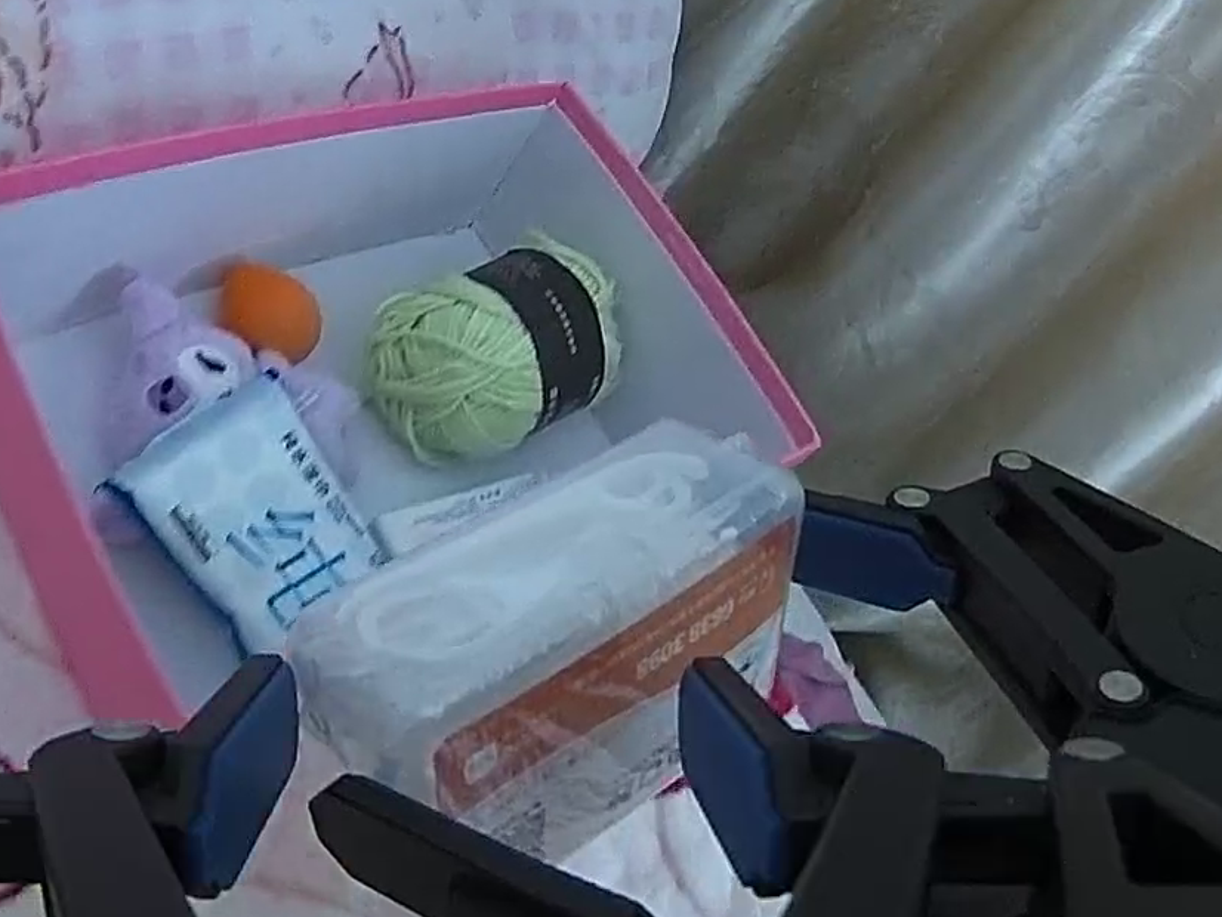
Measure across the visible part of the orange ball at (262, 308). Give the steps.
Actual size ≈ 4.7 cm
Edges: (218, 293), (321, 329)
Size in the image = √((321 - 218)² + (329 - 293)²) = 109 px
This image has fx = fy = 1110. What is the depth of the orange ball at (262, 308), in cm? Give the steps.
Depth = focal length · actual size / size in the image = 1110 · 4.7 / 109 = 47.9 cm
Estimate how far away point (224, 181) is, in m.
0.42
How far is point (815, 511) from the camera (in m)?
0.19
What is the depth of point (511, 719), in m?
0.15
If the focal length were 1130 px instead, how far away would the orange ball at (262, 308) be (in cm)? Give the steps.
Depth = focal length · actual size / size in the image = 1130 · 4.7 / 109 = 48.7 cm
